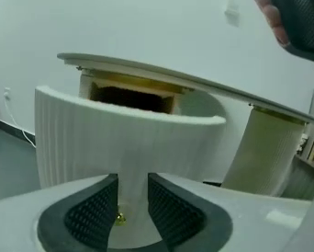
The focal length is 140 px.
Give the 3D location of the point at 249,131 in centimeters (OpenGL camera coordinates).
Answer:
(47.1, -4.0, -65.9)

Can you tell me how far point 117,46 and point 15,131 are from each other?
4.109ft

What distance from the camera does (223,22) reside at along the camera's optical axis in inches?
29.72

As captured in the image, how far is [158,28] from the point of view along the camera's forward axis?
0.766 m

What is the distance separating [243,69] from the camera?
0.862 m

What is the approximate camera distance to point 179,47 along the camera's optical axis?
32.07 inches

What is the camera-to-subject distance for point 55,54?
78.6cm

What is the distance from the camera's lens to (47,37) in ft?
2.396

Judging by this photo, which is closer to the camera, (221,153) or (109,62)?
(109,62)

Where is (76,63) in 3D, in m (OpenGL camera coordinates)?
(-0.177, 0.138, -0.254)

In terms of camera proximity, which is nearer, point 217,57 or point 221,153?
point 217,57

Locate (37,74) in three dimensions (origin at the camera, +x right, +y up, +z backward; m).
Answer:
(-0.963, 0.401, -0.818)

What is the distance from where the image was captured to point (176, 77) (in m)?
0.284

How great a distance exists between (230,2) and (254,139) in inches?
35.75

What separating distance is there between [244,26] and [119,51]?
906 mm

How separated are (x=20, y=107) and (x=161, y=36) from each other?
132.1 cm

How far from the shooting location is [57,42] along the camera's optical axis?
756 millimetres

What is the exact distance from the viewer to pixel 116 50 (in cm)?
80.9

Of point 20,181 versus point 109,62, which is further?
point 20,181

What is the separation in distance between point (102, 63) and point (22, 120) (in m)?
1.285

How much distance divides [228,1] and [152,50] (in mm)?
658
